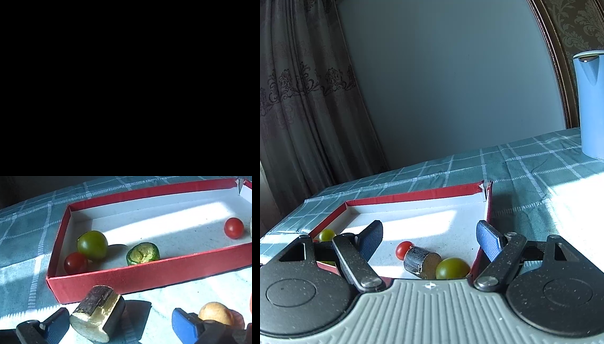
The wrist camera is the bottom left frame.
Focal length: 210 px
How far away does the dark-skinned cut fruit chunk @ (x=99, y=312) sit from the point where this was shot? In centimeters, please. Roughly 14.4 cm from the viewpoint.
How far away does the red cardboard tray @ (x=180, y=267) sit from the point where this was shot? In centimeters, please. Roughly 18.0 cm from the viewpoint.
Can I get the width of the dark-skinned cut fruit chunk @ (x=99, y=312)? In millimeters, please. Probably around 32 mm.
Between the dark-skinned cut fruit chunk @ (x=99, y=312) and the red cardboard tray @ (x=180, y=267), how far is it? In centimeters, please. Roughly 8.3 cm.
